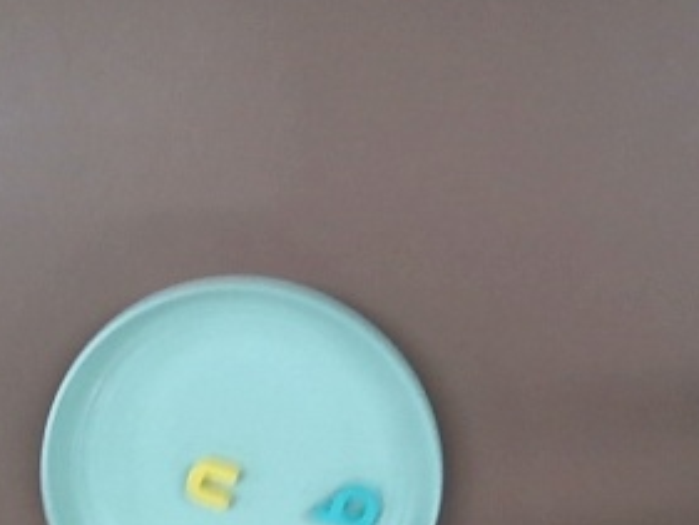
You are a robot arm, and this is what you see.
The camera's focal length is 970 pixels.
> What is the depth value of the spot at column 528, row 302? A rough figure will do.
487 mm.
> Tell me the distance between the spot at column 628, row 359 and the spot at column 511, row 523. A rough figure will do.
105 mm.
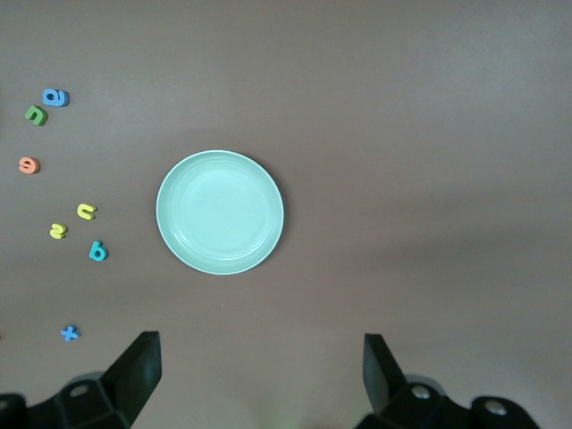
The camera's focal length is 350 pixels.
> What is the depth value of the spot at column 481, row 276? A rough figure will do.
579 mm.
> Tell me the distance between the spot at column 268, row 306 and the spot at column 417, row 197. A rough figure will do.
307 mm.
